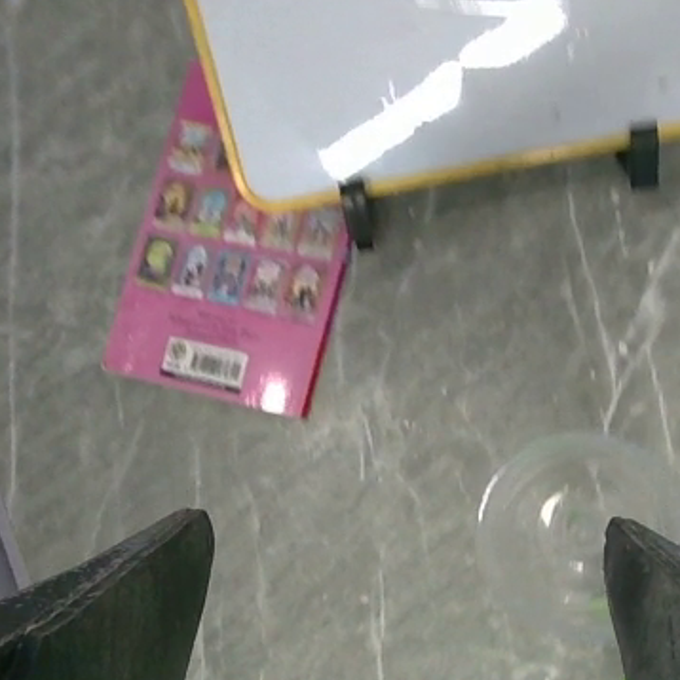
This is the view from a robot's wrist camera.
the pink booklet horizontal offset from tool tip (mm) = 109 to the left
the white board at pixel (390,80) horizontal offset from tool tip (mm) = 16 to the left
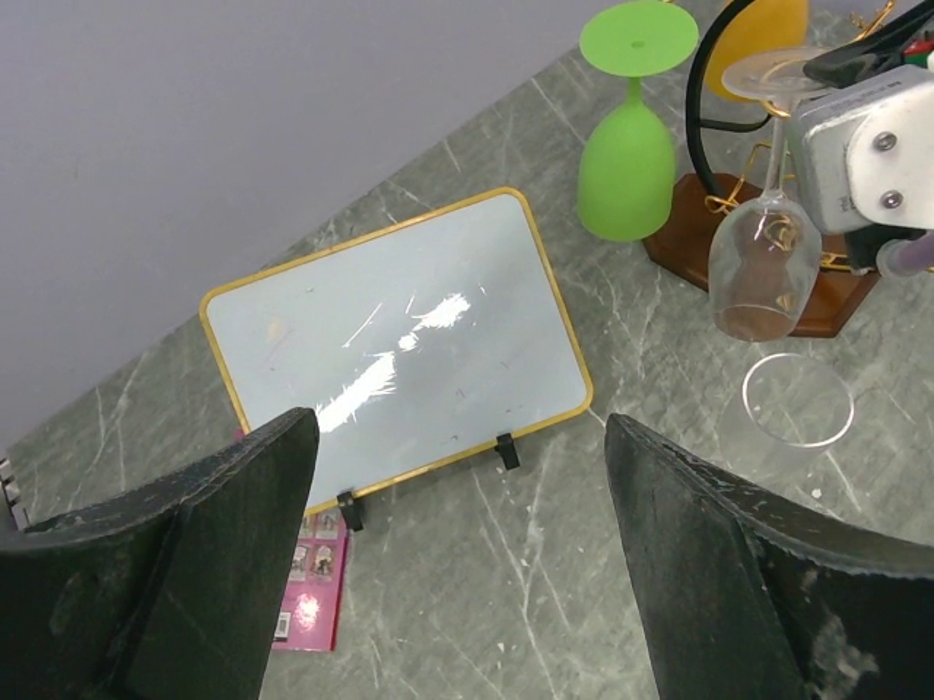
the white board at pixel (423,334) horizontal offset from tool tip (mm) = 41 to the left
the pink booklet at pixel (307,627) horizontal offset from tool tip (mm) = 136 to the left
